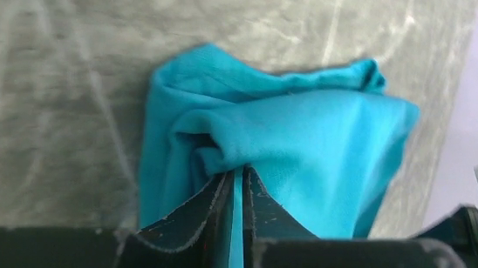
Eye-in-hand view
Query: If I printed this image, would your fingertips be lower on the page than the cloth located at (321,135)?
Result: Yes.
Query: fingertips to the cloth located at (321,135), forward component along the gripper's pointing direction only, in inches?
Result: About 1.4 inches.
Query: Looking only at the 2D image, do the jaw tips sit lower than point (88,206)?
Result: No.
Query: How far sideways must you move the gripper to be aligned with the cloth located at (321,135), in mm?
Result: 43 millimetres to the right.
